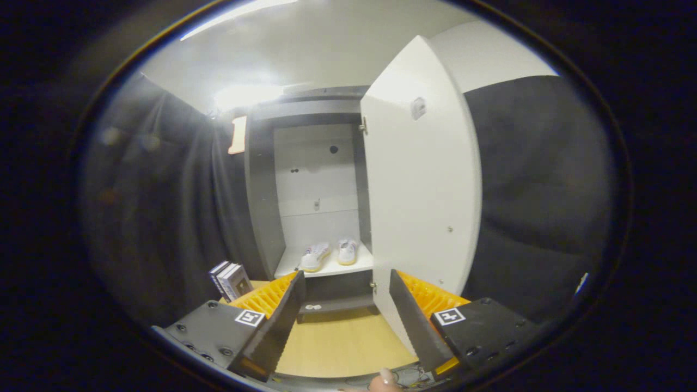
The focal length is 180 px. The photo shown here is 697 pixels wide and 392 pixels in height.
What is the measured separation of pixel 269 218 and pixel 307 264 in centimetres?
22.9

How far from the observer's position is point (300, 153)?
2.400 feet

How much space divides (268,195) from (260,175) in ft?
0.363

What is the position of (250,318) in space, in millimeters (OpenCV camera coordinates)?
(-51, 66, 59)

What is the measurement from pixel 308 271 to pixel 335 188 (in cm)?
42.2

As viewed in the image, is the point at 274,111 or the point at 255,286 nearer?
the point at 274,111

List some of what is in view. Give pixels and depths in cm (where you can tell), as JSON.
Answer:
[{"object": "long bright light strip", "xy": [247, 8]}, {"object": "open shoe cabinet", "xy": [261, 207], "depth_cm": 50.3}]

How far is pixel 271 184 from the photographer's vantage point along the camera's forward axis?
2.128 feet

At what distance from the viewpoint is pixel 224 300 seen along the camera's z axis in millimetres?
554

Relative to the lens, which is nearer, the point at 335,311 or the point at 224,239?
the point at 335,311

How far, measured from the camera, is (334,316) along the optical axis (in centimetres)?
61.4

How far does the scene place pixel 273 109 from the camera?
47.6 centimetres

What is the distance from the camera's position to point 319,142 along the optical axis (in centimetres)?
74.3

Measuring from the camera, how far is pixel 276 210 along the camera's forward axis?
26.58 inches

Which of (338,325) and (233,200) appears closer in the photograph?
(338,325)

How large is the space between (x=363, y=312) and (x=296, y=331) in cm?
30.5

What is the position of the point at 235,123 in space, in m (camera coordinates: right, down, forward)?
(-0.713, -0.557, 0.807)

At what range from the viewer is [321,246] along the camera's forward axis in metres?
0.677
